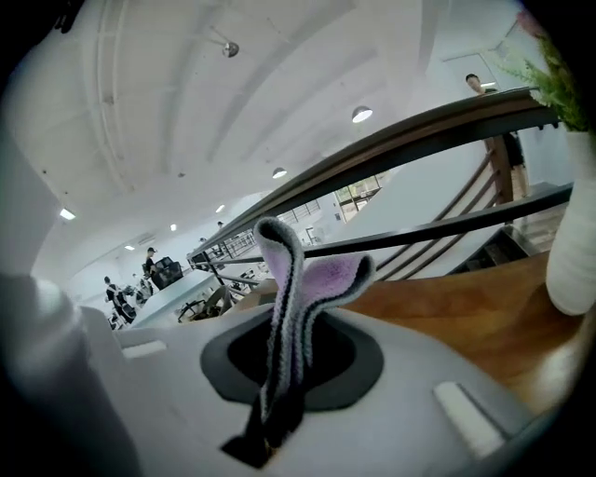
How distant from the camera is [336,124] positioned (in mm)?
4824

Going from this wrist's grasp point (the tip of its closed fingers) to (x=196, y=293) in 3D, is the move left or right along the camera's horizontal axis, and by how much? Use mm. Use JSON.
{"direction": "left", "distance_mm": 772}

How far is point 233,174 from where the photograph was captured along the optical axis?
19.117 feet

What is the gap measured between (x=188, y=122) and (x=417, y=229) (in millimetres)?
4576

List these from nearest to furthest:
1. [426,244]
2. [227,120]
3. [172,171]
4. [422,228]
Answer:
[422,228] → [426,244] → [227,120] → [172,171]

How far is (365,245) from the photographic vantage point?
37.1 cm

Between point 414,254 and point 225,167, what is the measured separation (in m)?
6.525

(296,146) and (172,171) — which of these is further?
(296,146)

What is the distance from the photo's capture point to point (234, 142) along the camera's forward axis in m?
4.081

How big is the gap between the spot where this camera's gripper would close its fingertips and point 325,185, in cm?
32.3

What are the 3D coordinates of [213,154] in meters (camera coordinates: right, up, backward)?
(-2.888, 2.864, -4.135)

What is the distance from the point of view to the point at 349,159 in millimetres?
285

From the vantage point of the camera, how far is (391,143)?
219 mm

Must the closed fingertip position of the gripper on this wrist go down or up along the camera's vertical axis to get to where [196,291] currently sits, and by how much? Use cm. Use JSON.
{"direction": "down", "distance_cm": 37.6}

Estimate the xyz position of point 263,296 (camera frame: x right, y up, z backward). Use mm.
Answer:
(-122, -222, -487)

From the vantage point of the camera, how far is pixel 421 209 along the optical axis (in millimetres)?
1359

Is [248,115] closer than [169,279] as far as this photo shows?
No

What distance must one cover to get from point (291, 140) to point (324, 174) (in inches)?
242.51

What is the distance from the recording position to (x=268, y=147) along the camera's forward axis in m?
5.170

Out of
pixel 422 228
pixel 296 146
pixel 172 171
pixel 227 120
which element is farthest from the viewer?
pixel 296 146

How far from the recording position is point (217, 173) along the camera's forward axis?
5.262 metres

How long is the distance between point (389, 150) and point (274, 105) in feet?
15.559

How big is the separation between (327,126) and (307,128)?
87.3cm

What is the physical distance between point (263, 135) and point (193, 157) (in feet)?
8.278

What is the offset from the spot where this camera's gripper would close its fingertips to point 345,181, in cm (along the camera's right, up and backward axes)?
(13.0, 18.9, -22.1)

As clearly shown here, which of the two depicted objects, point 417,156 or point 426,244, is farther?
point 426,244

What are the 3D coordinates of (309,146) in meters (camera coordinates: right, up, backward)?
(0.628, 4.251, -6.070)
